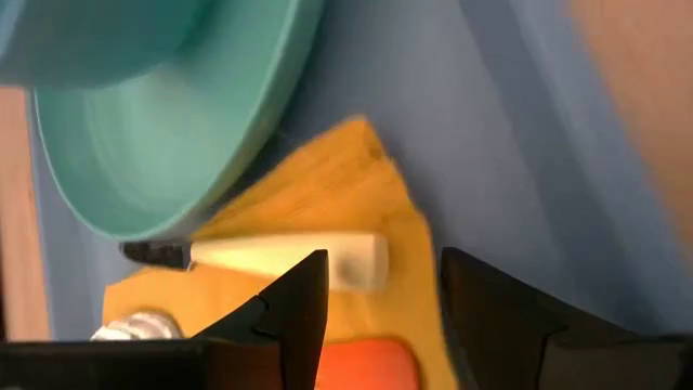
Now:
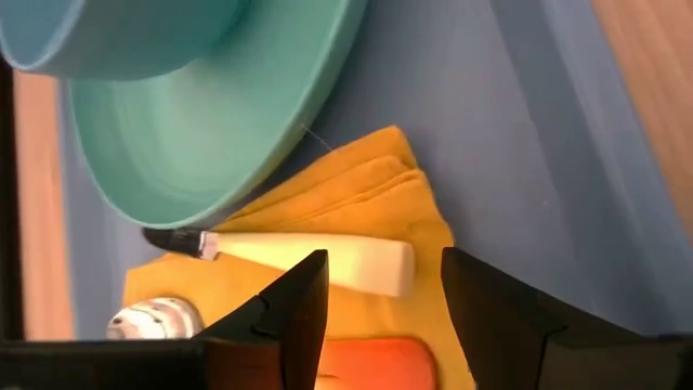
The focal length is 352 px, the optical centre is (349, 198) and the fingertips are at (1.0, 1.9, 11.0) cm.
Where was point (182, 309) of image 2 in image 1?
[161, 323]
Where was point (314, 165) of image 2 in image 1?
[283, 162]
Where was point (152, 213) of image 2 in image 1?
[122, 226]
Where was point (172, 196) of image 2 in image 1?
[142, 205]
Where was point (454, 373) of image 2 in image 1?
[436, 375]
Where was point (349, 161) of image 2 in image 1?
[317, 156]
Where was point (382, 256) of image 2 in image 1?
[357, 252]
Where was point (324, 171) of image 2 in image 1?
[294, 169]
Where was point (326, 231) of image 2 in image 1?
[300, 230]
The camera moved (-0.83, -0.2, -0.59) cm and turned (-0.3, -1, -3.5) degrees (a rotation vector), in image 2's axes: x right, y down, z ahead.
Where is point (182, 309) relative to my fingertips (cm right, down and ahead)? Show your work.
Same point in image 1: (161, 323)
Lens distortion: small
Corrected for the turn = (161, 323) rotated by (0.3, 1, 3.5) degrees = (162, 308)
Shift in x = 162 - 182 = -20 px
Pixels from centre = 162 - 349 = -187 px
Depth = (focal length * move right - pixels from centre * move ahead) / shift = (352 * (-0.83) - (-187) * (-0.59)) / (-20) = (-292.16 - 110.33) / (-20) = -402.49 / (-20) = 20.1 cm
Right of the camera = (x - centre x) * depth / focal length = (182 - 349) * 20.1 / 352 = -9.5 cm
Down from the camera = (y - centre y) * depth / focal length = (309 - 198) * 20.1 / 352 = 6.3 cm
From the fingertips = (right, down, depth) - fingertips = (-9.5, 6.3, 20.1) - (1.0, 1.9, 11.0) = (-10.5, 4.4, 9.1) cm
Would closing now pinch that exact spot? no
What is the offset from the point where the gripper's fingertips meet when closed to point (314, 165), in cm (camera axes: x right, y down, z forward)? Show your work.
Same point in image 1: (283, 162)
Lens distortion: small
Corrected for the turn = (283, 162) rotated by (0.3, 1, 3.5) degrees = (292, 156)
Shift in x = 292 - 314 = -22 px
Pixels from centre = 292 - 349 = -57 px
Depth = (focal length * move right - pixels from centre * move ahead) / shift = (352 * (-0.83) - (-57) * (-0.59)) / (-22) = (-292.16 - 33.63) / (-22) = -325.79 / (-22) = 14.8 cm
Right of the camera = (x - centre x) * depth / focal length = (314 - 349) * 14.8 / 352 = -1.5 cm
Down from the camera = (y - centre y) * depth / focal length = (165 - 198) * 14.8 / 352 = -1.4 cm
From the fingertips = (right, down, depth) - fingertips = (-1.5, -1.4, 14.8) - (1.0, 1.9, 11.0) = (-2.5, -3.3, 3.8) cm
Would closing now pinch that exact spot? no
